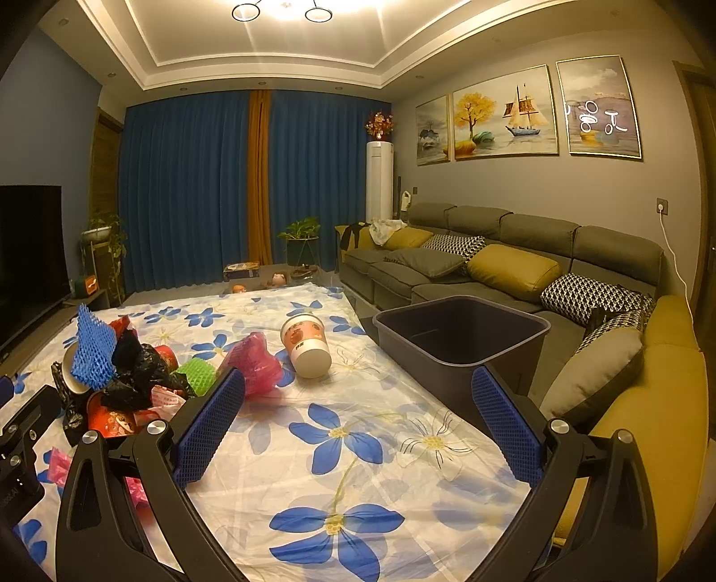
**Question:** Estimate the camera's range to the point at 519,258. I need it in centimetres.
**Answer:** 155.9 centimetres

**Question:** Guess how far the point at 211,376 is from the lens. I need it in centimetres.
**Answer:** 33.4 centimetres

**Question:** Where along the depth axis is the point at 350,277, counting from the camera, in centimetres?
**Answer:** 281.5 centimetres

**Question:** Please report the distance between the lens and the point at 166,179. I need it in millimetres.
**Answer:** 2527 millimetres

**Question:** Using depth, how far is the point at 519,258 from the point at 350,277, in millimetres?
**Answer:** 1682 millimetres

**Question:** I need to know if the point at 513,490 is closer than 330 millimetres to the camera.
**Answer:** yep

